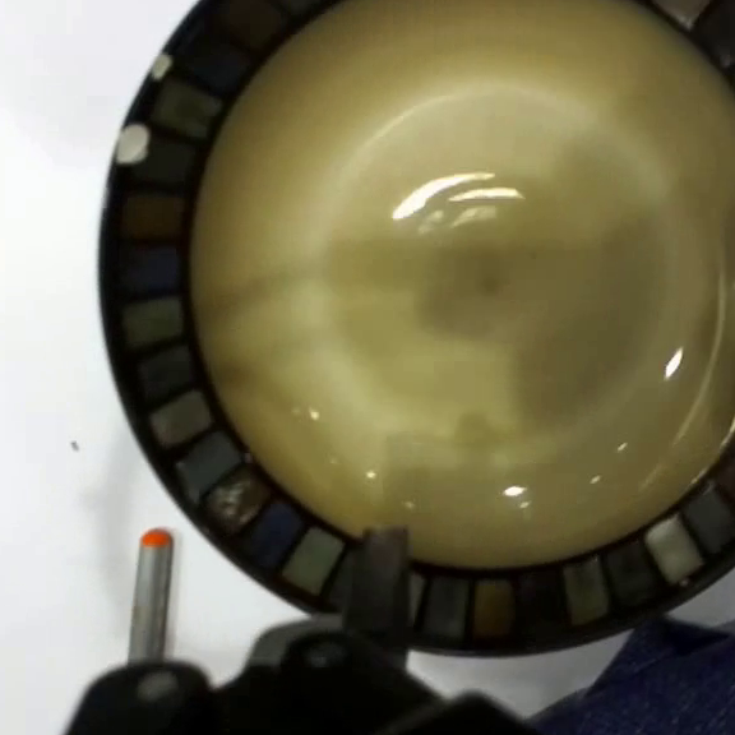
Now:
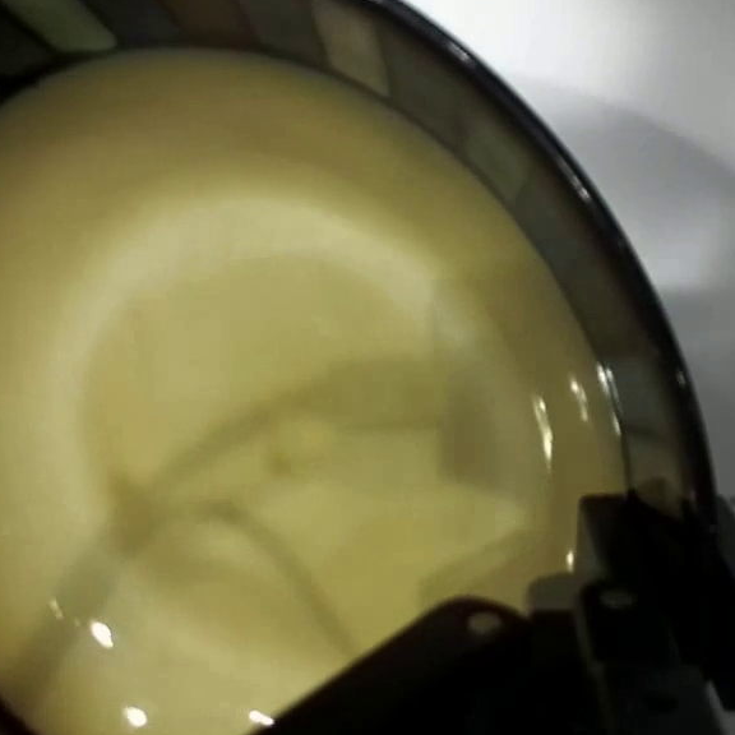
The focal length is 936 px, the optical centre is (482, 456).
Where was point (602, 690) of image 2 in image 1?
on the gripper
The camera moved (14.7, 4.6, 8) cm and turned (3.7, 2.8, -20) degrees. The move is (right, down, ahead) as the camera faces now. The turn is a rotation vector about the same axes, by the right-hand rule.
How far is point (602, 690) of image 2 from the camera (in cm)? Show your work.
Match in image 1: it moves with the camera, so can't triangulate
Estimated depth ≈ 9.9 cm
